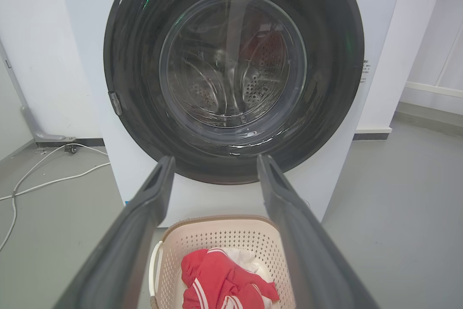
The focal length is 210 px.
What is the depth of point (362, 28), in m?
0.354
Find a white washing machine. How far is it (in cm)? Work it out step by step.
Pixel: (230, 80)
Opposite edges: (97, 113), (360, 113)
Size in pixels = 360 - 97 = 263 px
True size ≈ 59.1 cm
Depth = focal length × true size / size in pixels = 210 × 59.1 / 263 = 47.2 cm
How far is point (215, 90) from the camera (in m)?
0.485
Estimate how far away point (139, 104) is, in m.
0.431
